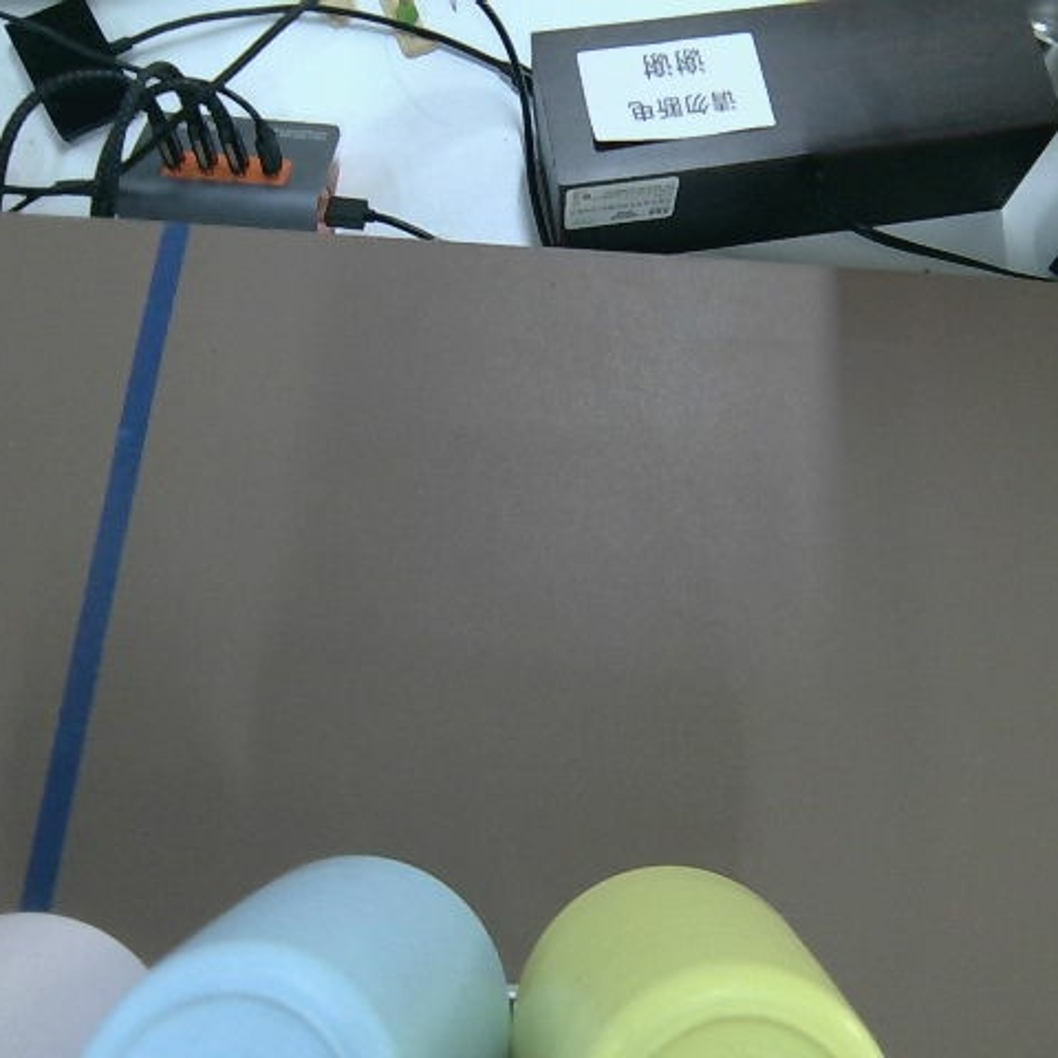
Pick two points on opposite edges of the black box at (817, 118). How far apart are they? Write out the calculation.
True span ≈ 22.9 cm
Opposite edges: (540, 150), (1052, 92)
Apparent span = √((1052 − 540)² + (150 − 92)²) = 515 px
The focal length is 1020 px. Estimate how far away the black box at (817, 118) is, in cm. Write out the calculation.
Depth = focal length × true span ÷ apparent span = 1020 × 22.9 ÷ 515 = 45.4 cm
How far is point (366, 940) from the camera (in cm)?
18.3
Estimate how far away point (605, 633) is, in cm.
34.5
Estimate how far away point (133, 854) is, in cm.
32.2
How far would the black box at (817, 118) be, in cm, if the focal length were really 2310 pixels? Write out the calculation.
Depth = focal length × true span ÷ apparent span = 2310 × 22.9 ÷ 515 = 102.7 cm
